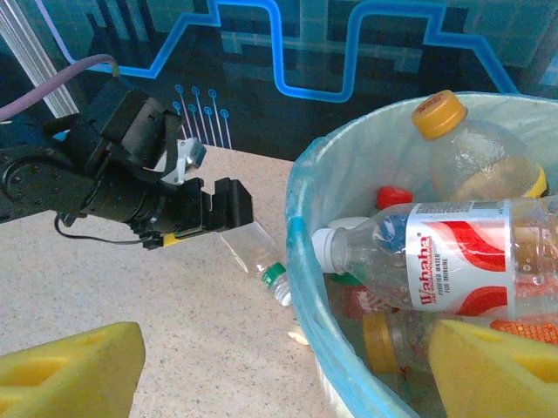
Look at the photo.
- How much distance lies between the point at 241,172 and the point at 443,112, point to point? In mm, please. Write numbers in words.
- four hundred eighty-seven millimetres
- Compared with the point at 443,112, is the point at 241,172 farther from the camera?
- yes
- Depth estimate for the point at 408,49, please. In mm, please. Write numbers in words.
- four hundred sixty-one millimetres
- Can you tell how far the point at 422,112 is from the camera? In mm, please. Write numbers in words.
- two hundred twenty-seven millimetres
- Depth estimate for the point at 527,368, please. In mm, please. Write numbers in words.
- seventy millimetres
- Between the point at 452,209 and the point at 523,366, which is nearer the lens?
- the point at 523,366
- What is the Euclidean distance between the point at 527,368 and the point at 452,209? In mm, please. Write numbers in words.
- one hundred thirty-three millimetres
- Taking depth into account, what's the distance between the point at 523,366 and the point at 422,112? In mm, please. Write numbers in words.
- one hundred ninety-two millimetres
